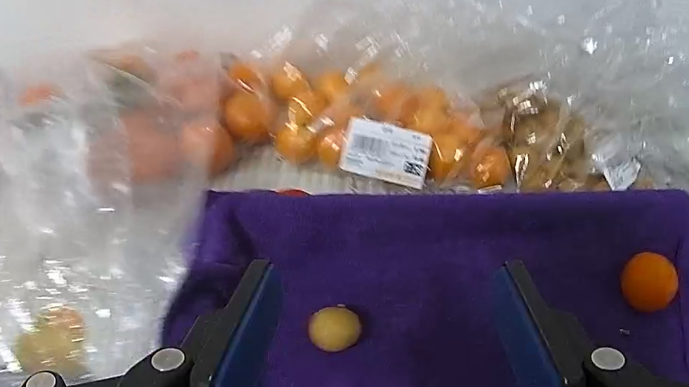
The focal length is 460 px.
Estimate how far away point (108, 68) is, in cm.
25.3
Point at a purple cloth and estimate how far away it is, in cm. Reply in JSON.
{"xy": [432, 344], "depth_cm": 23.4}
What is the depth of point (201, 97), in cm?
28.6
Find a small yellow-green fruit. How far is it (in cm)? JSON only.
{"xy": [334, 329], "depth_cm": 21.9}
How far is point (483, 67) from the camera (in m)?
0.331
